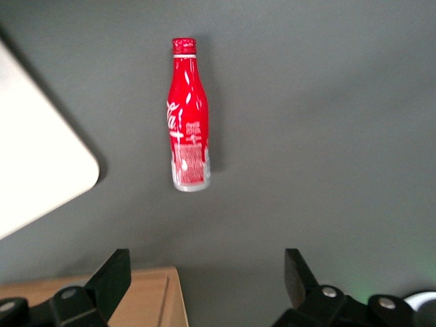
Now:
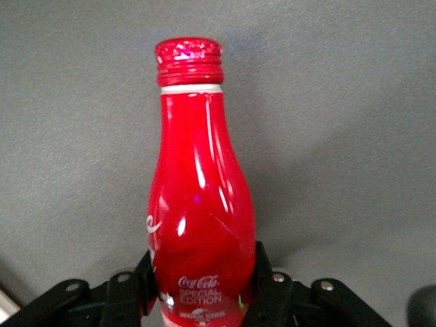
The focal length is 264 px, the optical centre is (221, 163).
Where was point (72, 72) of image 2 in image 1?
[126, 45]
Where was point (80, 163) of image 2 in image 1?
[125, 83]
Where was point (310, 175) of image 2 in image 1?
[220, 98]
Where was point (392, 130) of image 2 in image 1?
[253, 83]
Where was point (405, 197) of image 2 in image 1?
[258, 111]
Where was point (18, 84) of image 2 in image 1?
[103, 47]
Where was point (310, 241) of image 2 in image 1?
[220, 127]
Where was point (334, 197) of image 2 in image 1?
[229, 108]
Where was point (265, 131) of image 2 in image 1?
[203, 78]
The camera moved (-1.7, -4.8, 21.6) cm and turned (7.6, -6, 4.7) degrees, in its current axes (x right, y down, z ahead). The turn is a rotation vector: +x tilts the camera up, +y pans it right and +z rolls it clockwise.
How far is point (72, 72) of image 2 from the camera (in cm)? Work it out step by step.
Same point in image 1: (126, 45)
Lens distortion: small
Without the rotation = (126, 45) rotated by (-7.6, 6, -4.7) degrees = (153, 94)
Shift in x = 153 - 72 = 81 px
Pixels from centre = 153 - 221 = -68 px
Depth = (focal length × move right - pixels from centre × move ahead) / shift = (264 × (-1.7) - (-68) × 21.6) / 81 = (-448.8 - (-1468.8)) / 81 = 1020 / 81 = 12.6 cm
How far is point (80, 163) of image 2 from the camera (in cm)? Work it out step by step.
Same point in image 1: (125, 83)
Lens distortion: small
Without the rotation = (125, 83) rotated by (-7.6, 6, -4.7) degrees = (153, 128)
Shift in x = 153 - 80 = 73 px
Pixels from centre = 153 - 221 = -68 px
Depth = (focal length × move right - pixels from centre × move ahead) / shift = (264 × (-1.7) - (-68) × 21.6) / 73 = (-448.8 - (-1468.8)) / 73 = 1020 / 73 = 14.0 cm
